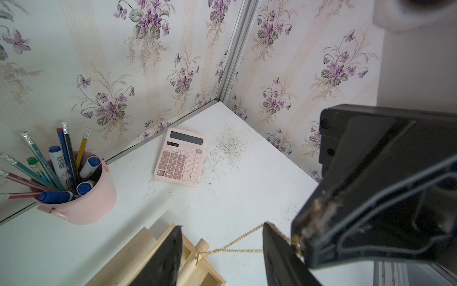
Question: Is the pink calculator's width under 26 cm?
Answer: Yes

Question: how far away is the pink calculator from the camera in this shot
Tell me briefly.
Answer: 43.6 cm.

